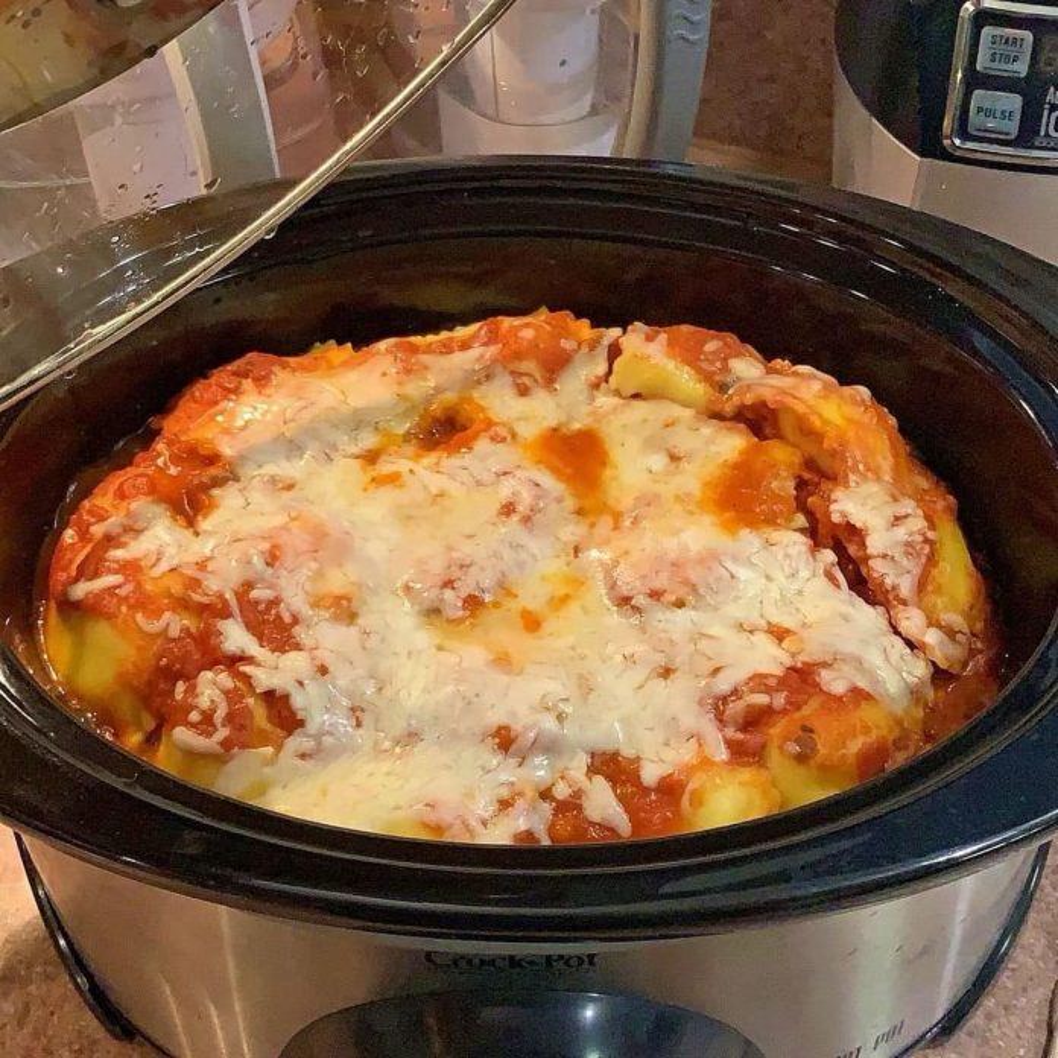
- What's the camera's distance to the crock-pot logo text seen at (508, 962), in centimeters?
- Roughly 54.2 cm from the viewpoint.
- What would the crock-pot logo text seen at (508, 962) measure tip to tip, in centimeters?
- My estimate is 4.8 cm.
